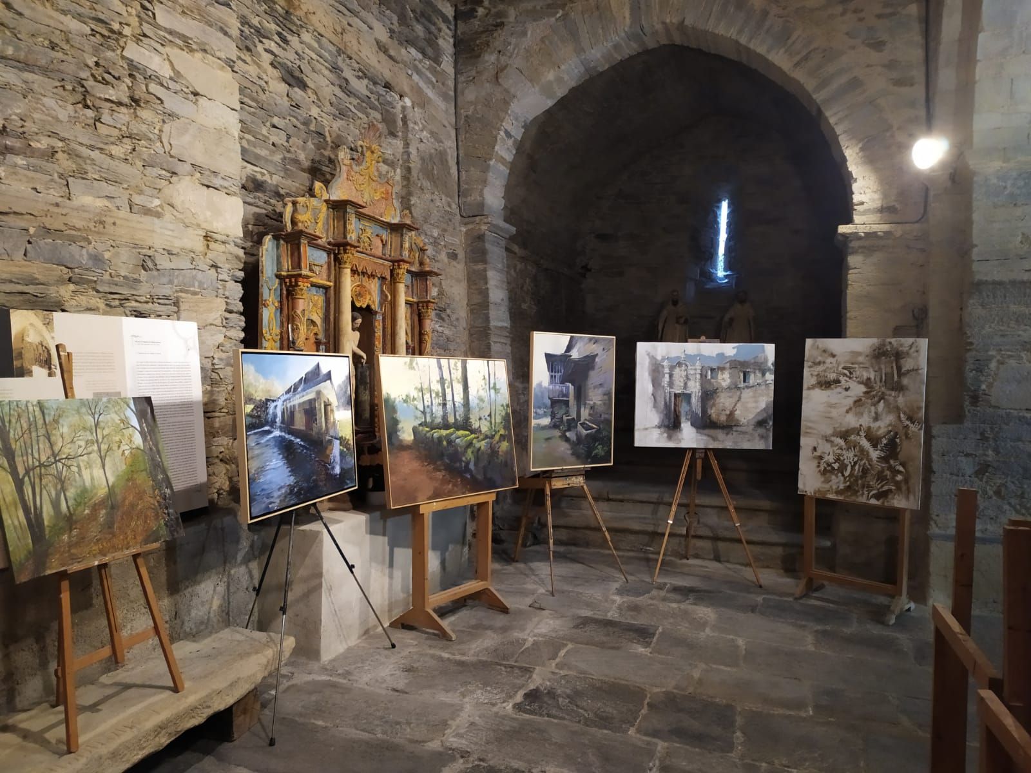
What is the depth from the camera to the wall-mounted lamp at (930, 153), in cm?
423.0
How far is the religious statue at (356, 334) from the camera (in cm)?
420.7
